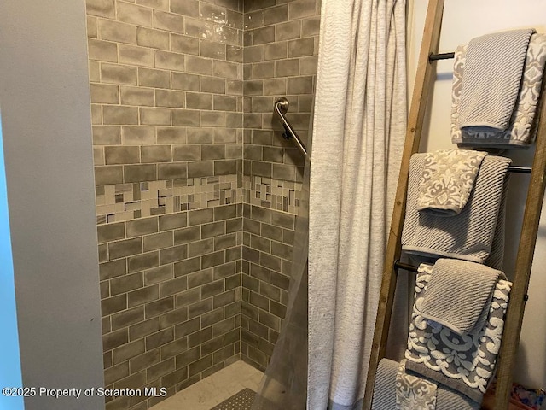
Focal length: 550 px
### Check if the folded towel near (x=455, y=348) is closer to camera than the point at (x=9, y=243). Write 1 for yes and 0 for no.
0

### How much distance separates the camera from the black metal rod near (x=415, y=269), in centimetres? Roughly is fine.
Close to 195 centimetres.

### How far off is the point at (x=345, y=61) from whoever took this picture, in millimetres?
2033 millimetres.

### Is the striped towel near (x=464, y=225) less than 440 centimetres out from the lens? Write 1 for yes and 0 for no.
1

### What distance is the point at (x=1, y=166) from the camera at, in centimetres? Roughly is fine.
Depth: 134 centimetres.

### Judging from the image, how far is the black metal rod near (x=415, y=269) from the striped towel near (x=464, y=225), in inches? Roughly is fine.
Around 9 inches.

